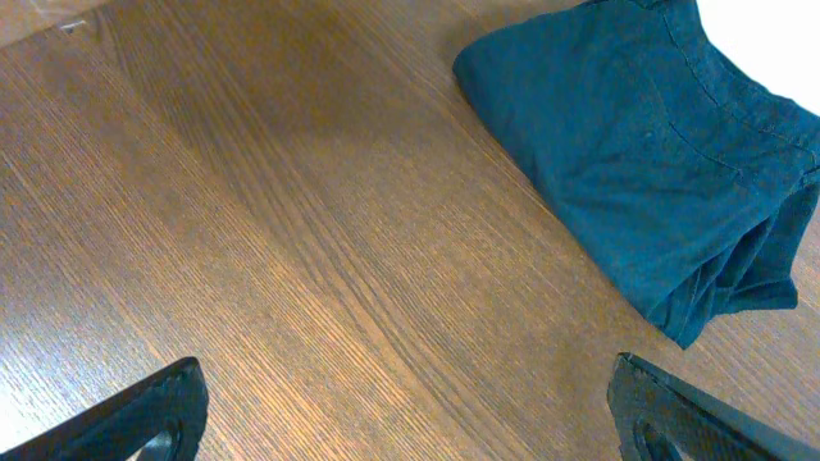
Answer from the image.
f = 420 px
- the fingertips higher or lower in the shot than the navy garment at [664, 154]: lower
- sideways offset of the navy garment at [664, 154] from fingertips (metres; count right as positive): +0.196
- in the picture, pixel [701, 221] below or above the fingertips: above
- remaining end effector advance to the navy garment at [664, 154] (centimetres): 24.4
